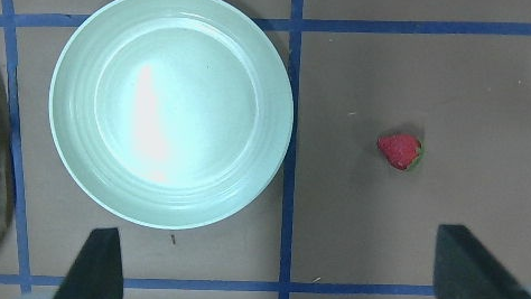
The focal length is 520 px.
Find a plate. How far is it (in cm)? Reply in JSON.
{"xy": [171, 100], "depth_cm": 43.8}
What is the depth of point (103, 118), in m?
0.440
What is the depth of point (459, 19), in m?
0.427
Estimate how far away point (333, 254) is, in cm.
46.9
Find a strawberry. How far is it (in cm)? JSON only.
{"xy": [401, 148], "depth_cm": 42.5}
